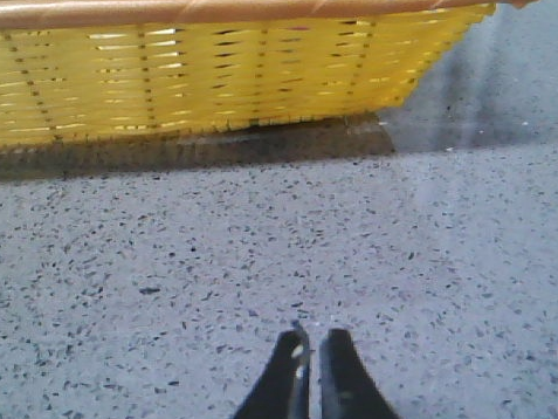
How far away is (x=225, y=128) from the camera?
10.11 inches

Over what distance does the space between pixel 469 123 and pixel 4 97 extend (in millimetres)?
206

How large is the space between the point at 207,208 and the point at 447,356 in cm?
10.7

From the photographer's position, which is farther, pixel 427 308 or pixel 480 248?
pixel 480 248

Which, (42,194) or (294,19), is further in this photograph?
(42,194)

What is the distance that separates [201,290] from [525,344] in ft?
0.341

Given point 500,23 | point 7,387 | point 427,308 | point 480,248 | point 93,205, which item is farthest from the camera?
point 500,23

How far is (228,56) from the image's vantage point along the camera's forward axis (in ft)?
0.698

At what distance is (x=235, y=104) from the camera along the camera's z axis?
241 millimetres

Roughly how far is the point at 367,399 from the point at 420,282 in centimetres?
11.4

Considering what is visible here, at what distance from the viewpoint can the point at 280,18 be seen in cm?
19.7

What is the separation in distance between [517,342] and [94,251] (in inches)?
5.72

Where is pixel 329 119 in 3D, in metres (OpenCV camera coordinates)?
(0.025, -0.044, 0.283)

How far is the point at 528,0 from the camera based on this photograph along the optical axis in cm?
20.6

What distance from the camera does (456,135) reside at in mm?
273

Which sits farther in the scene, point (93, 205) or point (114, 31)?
point (93, 205)

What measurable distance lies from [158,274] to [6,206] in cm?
7.4

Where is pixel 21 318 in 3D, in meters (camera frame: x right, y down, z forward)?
(-0.079, 0.034, 0.183)

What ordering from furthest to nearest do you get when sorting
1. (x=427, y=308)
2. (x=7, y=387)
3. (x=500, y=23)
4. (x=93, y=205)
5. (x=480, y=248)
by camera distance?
1. (x=500, y=23)
2. (x=93, y=205)
3. (x=480, y=248)
4. (x=427, y=308)
5. (x=7, y=387)

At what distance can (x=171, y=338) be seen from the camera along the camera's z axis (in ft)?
0.577

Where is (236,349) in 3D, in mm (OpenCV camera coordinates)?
(-13, 42, 172)

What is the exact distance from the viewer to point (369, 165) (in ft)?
0.825

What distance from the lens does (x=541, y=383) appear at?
0.161 metres
